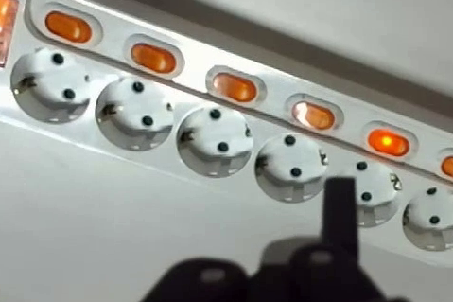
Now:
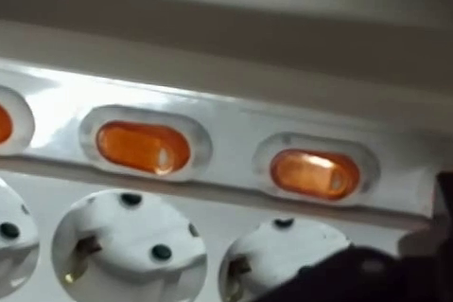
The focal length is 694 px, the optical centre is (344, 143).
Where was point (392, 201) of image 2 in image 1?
[347, 136]
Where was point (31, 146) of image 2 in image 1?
[182, 77]
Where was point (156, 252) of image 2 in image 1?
[220, 147]
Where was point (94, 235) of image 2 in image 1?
[192, 130]
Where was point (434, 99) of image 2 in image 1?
[376, 93]
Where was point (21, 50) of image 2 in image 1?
[186, 31]
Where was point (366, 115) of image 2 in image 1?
[343, 92]
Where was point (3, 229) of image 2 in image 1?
[143, 120]
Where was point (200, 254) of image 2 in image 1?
[244, 150]
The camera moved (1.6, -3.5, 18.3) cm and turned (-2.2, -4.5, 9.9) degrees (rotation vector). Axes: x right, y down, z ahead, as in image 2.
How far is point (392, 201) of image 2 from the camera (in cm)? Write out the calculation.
Same point in image 1: (347, 136)
Lens distortion: small
With the camera's turn undone = (347, 136) rotated by (2.2, 4.5, -9.9) degrees = (398, 104)
Parallax in y = 104 - 201 = -97 px
Pixels from centre = 104 - 143 = -39 px
Depth = (focal length * move down - pixels from centre * move ahead) / parallax = (694 * (-3.5) - (-39) * 18.3) / (-97) = (-2429 - (-713.7)) / (-97) = -1715.3 / (-97) = 17.7 cm
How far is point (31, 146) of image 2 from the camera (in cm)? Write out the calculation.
Same point in image 1: (182, 77)
Lens distortion: small
With the camera's turn undone = (182, 77) rotated by (2.2, 4.5, -9.9) degrees = (227, 75)
Parallax in x = 227 - 31 = 196 px
Pixels from centre = 227 - 344 = -117 px
Depth = (focal length * move right - pixels from centre * move ahead) / parallax = (694 * 1.6 - (-117) * 18.3) / 196 = (1110.4 - (-2141.1)) / 196 = 3251.5 / 196 = 16.6 cm
